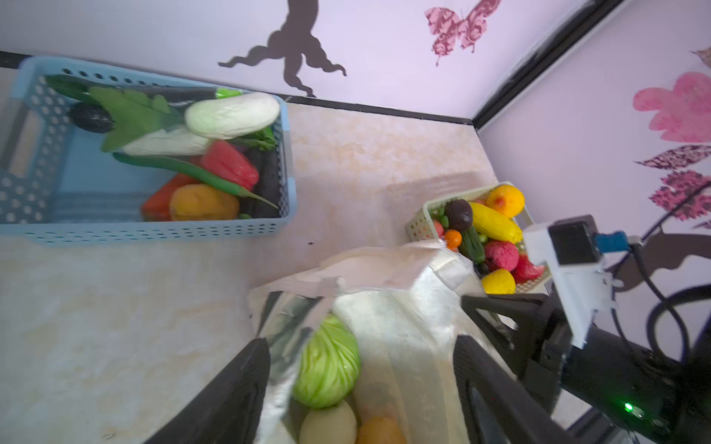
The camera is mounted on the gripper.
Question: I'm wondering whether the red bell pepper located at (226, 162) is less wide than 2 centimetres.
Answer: No

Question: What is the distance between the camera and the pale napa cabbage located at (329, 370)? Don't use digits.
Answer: Twenty-nine centimetres

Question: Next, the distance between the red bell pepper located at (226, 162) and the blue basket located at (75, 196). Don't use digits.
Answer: Nineteen centimetres

